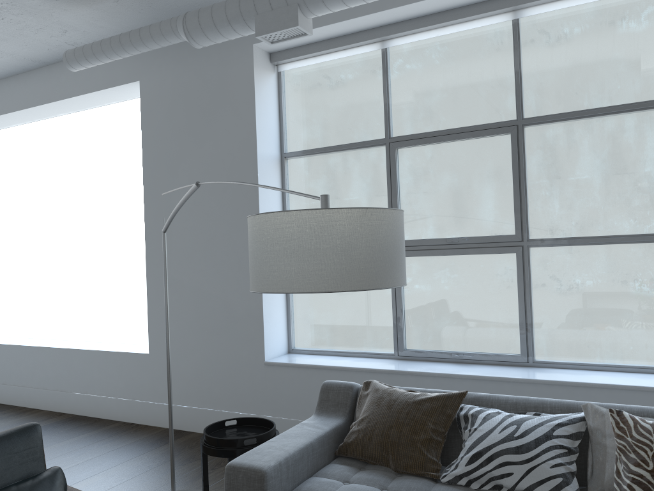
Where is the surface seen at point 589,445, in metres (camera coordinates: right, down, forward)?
(1.05, 0.80, 2.27)

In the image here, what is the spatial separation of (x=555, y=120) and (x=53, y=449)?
13.7 ft

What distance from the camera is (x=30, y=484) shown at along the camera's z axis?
2.15m

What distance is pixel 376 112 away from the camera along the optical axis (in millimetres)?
17812

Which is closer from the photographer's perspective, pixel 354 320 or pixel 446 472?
pixel 446 472

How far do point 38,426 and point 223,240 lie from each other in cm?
215

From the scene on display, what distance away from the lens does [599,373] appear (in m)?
3.34

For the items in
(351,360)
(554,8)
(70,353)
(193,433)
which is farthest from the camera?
(70,353)

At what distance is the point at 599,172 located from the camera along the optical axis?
1824cm

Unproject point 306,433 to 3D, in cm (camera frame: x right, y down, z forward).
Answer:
(-10, 87, 262)

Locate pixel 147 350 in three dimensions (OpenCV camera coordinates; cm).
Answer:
(-154, 90, 487)

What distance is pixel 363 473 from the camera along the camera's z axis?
2.45m

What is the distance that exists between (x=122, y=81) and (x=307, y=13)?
7.48ft

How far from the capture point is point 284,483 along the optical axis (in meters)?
2.30

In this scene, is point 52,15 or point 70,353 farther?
point 70,353

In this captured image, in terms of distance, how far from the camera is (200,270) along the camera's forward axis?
4445 millimetres

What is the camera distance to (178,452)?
3997 mm

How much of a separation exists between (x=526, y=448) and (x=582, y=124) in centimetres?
1898

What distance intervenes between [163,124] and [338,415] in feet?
9.54

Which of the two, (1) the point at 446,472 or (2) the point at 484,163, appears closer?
(1) the point at 446,472

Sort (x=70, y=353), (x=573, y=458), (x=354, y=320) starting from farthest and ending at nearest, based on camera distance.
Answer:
(x=354, y=320) > (x=70, y=353) > (x=573, y=458)

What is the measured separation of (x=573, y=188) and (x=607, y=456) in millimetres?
18398

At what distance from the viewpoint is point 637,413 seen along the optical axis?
231cm
